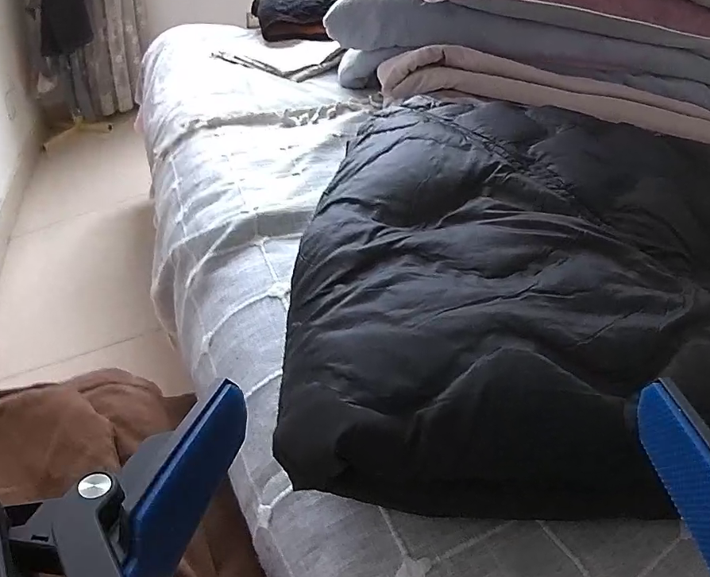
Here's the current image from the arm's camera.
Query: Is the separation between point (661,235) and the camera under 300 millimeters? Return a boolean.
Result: true
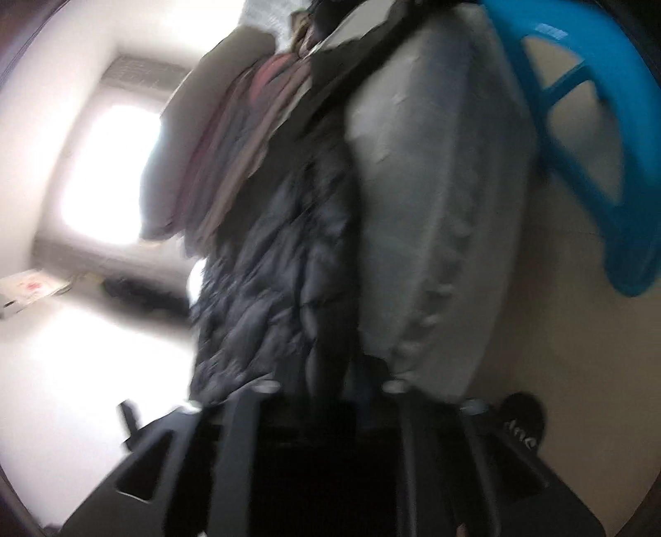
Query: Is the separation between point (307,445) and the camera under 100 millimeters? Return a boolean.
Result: true
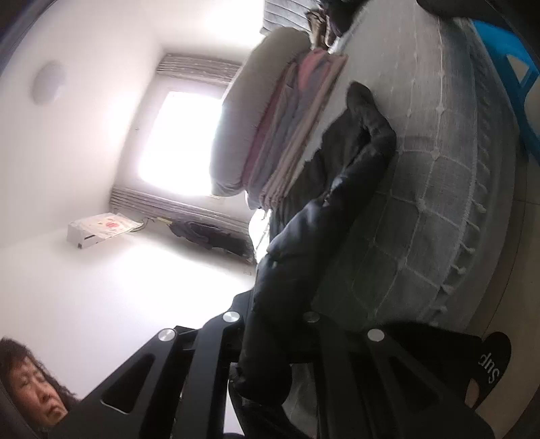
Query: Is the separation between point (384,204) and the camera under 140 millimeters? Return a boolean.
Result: false
